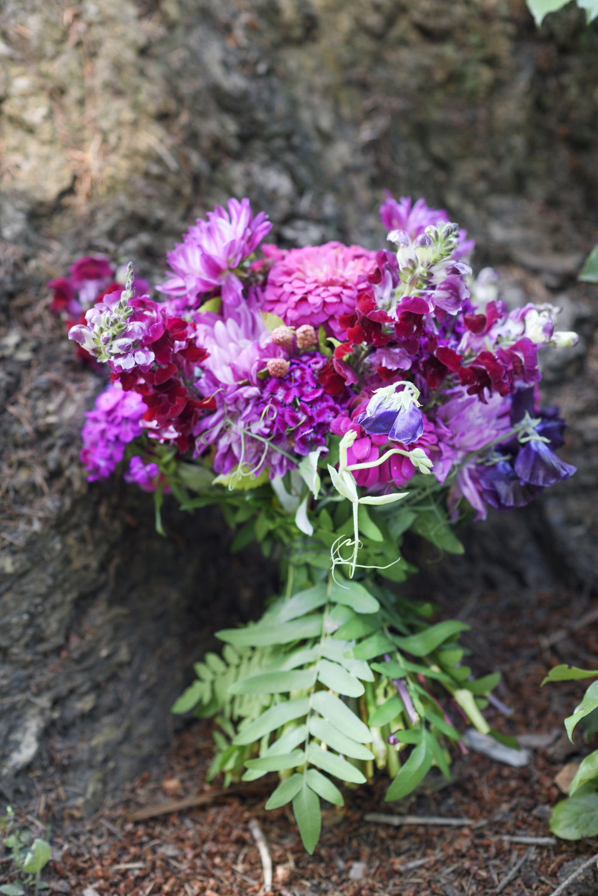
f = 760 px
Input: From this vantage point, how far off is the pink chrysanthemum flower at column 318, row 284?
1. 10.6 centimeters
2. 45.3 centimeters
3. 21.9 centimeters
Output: 2. 45.3 centimeters
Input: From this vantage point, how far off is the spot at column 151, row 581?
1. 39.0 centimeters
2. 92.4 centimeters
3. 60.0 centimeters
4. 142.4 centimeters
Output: 3. 60.0 centimeters
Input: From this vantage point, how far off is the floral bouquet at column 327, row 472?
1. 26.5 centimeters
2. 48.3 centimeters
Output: 2. 48.3 centimeters
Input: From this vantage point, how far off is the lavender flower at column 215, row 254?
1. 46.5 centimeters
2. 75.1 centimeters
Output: 1. 46.5 centimeters
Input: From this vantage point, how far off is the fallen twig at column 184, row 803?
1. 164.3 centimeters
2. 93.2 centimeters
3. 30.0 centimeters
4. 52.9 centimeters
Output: 4. 52.9 centimeters
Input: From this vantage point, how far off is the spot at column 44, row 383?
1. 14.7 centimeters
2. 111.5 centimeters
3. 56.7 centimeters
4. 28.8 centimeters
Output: 3. 56.7 centimeters
